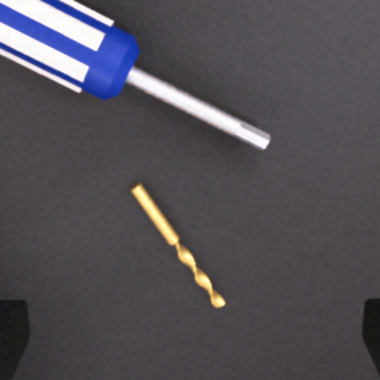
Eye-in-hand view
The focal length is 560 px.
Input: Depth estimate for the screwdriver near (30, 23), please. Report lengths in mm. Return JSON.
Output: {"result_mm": 141}
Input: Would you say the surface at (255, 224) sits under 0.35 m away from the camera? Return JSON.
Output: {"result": true}
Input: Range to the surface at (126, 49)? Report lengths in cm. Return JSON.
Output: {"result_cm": 15}
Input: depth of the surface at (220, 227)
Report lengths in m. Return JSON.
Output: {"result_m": 0.19}
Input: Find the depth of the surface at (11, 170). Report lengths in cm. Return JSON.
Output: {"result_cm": 18}
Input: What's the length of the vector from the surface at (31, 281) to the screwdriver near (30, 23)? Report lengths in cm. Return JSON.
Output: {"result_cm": 9}
